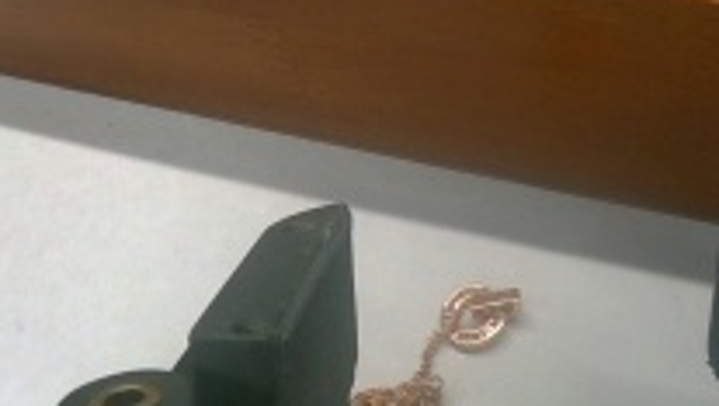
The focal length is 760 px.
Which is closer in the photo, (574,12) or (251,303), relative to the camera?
(251,303)

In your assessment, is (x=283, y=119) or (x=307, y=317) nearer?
(x=307, y=317)

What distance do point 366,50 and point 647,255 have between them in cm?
6.4

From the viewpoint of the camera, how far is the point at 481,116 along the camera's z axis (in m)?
0.139

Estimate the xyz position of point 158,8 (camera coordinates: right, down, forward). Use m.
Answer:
(-0.037, -0.036, 0.154)

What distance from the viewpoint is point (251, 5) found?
5.53 inches

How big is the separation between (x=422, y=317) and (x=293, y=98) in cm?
5.3

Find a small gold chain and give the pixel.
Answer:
(432,386)

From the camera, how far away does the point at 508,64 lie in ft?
0.409

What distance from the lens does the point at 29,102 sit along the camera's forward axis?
19.6 cm

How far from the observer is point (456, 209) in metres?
0.151

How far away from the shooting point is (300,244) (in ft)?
0.306

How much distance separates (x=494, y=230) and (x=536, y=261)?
0.011 m

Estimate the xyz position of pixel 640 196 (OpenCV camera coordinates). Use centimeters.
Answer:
(5.3, -0.2, 13.8)

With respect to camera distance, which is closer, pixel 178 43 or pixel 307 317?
pixel 307 317

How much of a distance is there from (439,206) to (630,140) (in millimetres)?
41

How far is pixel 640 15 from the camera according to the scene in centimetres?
10.6

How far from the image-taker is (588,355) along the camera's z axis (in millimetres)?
126
